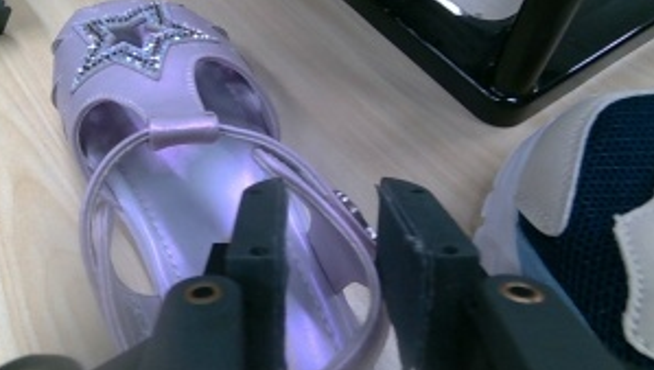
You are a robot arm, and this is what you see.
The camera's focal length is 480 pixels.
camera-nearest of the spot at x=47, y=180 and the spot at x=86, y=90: spot at x=86, y=90
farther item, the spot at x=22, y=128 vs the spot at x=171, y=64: spot at x=22, y=128
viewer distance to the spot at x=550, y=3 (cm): 15.4
